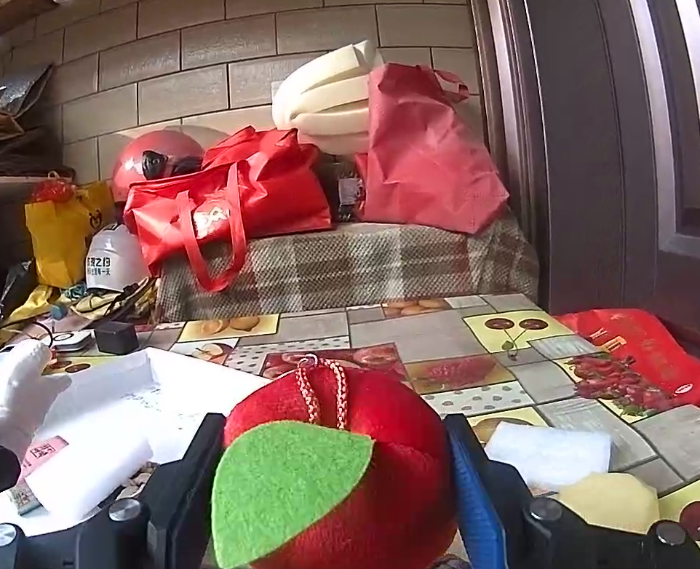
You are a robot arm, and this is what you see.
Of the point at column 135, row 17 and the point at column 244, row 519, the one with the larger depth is the point at column 135, row 17.
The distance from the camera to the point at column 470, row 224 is 74.3 cm.
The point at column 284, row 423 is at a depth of 8.9 cm.
